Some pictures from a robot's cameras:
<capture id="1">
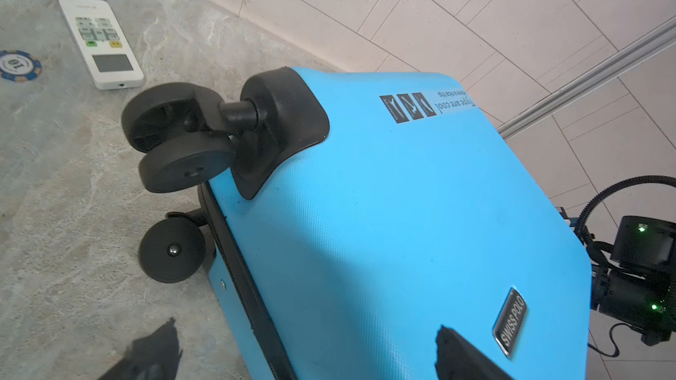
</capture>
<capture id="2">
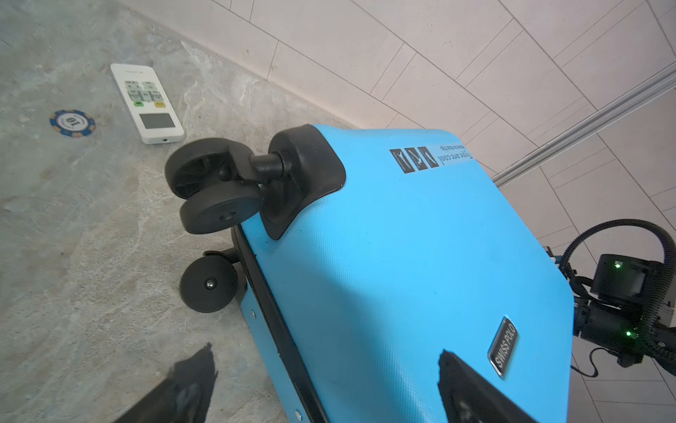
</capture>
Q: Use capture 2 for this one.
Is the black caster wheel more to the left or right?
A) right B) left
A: B)
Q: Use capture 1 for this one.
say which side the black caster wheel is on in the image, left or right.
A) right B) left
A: B)
